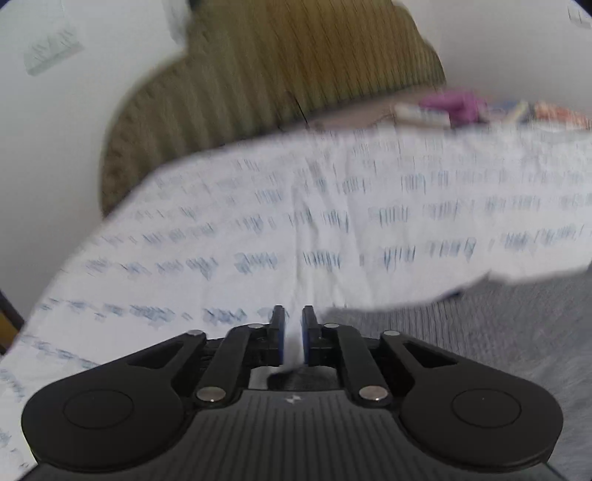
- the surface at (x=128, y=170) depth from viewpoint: 24 inches.
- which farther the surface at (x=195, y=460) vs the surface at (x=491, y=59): The surface at (x=491, y=59).
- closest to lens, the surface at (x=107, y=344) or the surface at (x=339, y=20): The surface at (x=107, y=344).
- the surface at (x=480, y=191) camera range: 11 inches.
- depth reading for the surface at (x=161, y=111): 24 inches.
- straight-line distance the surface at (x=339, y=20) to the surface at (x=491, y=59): 45 inches.
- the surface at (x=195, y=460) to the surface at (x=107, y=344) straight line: 9 inches.
